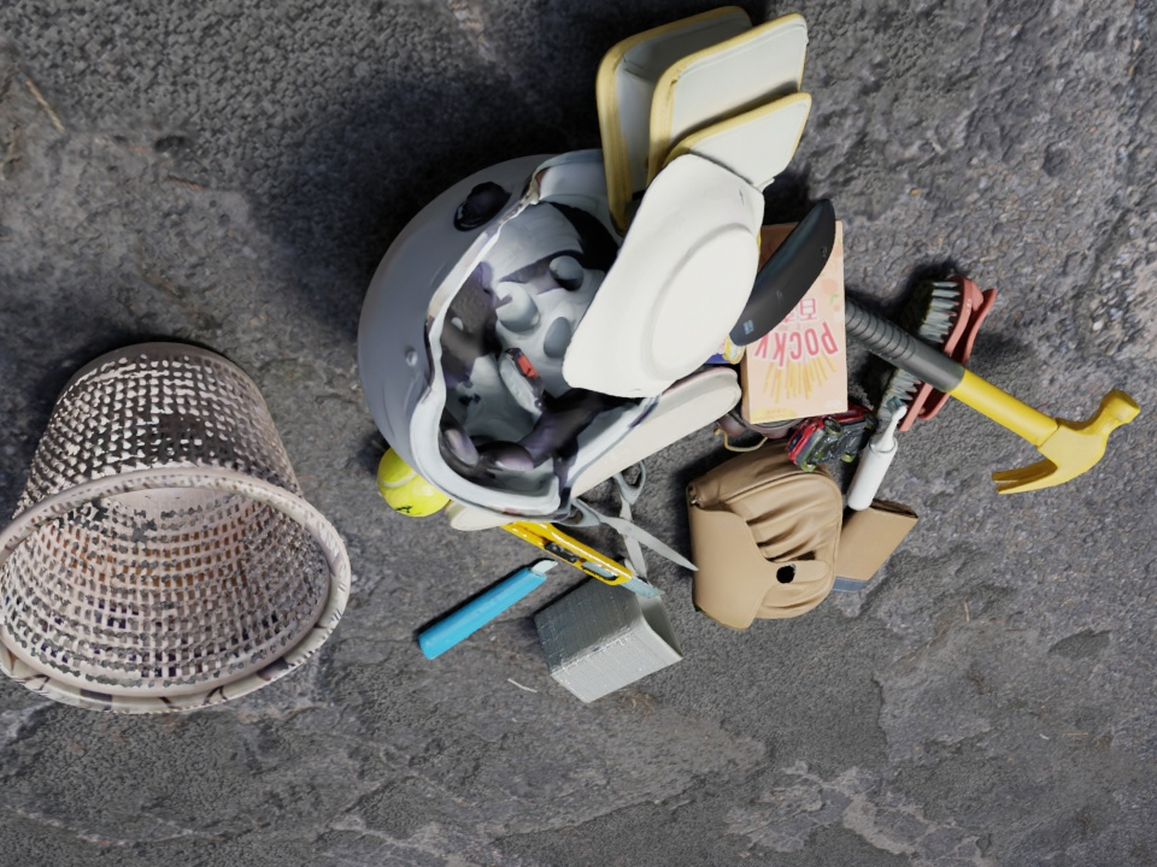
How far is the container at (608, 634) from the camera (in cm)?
110.3
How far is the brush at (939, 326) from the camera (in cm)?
98.3
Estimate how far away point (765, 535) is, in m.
1.018
